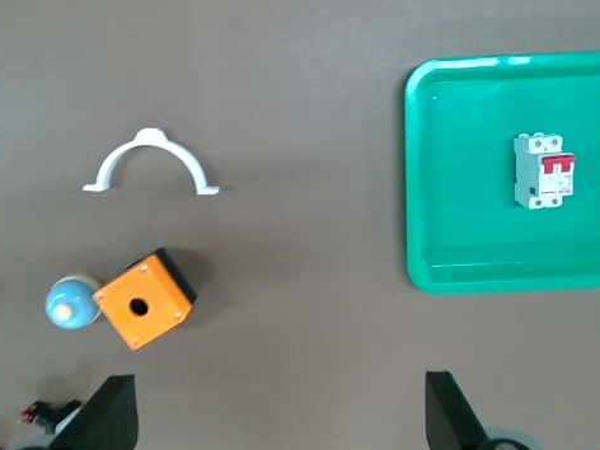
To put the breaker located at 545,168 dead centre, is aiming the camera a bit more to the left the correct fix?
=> no
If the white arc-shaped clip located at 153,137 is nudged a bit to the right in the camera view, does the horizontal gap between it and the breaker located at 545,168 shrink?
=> yes
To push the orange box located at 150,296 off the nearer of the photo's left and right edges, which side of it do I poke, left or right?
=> right
